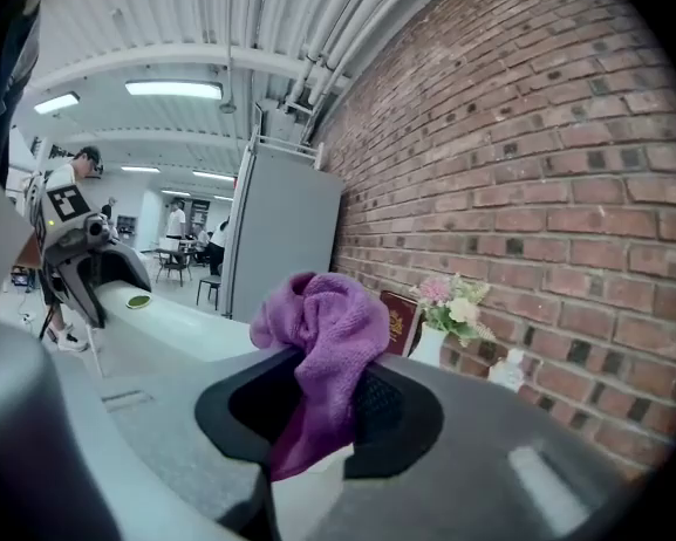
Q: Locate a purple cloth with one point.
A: x=329, y=336
